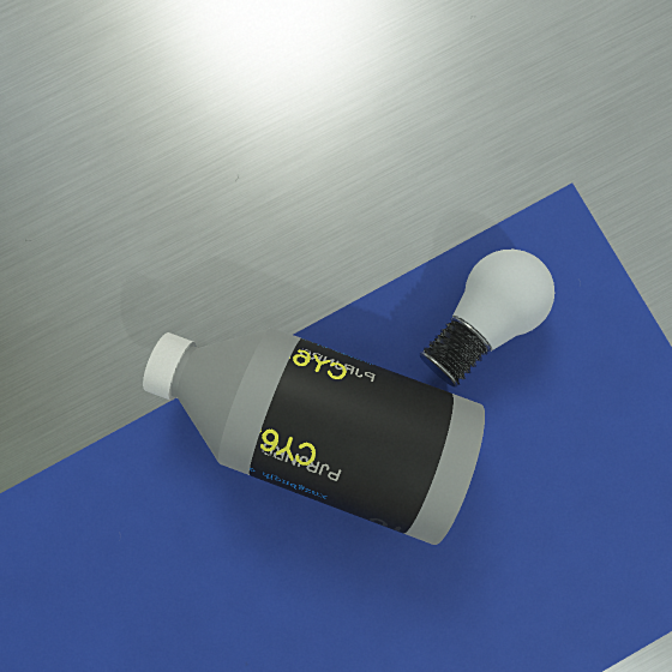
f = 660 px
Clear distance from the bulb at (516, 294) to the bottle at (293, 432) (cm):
0.6
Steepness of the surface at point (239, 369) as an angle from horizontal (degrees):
39
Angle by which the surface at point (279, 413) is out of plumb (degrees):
88
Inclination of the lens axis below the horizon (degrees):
84
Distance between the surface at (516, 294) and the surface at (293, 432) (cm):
12.4
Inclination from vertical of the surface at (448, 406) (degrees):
37
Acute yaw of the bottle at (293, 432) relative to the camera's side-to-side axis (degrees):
20
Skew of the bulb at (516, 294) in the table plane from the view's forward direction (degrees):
46
